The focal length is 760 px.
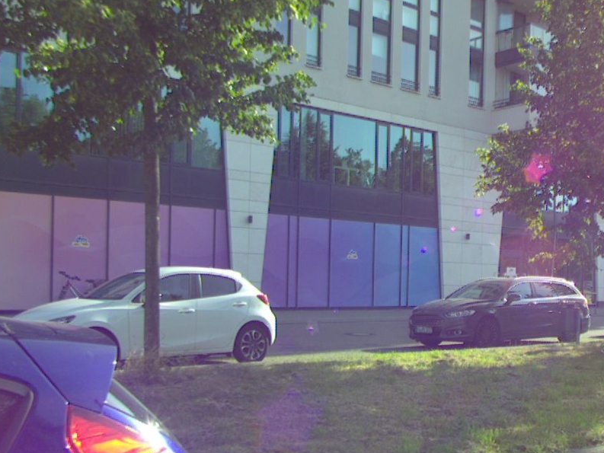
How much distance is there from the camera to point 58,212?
21.6m

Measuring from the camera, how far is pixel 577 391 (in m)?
9.28

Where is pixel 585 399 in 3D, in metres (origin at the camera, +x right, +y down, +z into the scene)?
(3.44, 2.01, 8.83)

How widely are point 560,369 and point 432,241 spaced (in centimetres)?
1912

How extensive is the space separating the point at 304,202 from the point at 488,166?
11467 mm

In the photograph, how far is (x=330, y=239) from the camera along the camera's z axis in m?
27.0

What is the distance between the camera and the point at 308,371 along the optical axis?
9.91 m

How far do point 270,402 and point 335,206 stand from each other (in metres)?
19.4

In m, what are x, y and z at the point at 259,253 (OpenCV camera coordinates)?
(-1.35, 0.88, 25.09)

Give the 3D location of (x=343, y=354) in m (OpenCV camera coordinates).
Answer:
(0.74, 2.17, 13.22)

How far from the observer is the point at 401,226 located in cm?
2907

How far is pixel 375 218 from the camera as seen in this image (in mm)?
28305

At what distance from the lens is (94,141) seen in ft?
25.3

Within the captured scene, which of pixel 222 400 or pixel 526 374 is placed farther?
pixel 526 374

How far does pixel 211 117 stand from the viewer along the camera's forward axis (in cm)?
1034

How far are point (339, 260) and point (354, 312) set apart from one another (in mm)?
2589

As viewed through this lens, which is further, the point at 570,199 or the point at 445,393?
the point at 570,199

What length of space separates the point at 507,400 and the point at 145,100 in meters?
5.11

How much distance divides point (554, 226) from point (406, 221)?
1480cm

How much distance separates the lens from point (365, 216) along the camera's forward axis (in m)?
28.1

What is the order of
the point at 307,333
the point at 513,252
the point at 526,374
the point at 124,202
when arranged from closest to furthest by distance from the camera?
1. the point at 526,374
2. the point at 307,333
3. the point at 124,202
4. the point at 513,252

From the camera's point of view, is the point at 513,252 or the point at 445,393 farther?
the point at 513,252

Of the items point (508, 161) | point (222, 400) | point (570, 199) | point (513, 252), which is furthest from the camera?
point (513, 252)
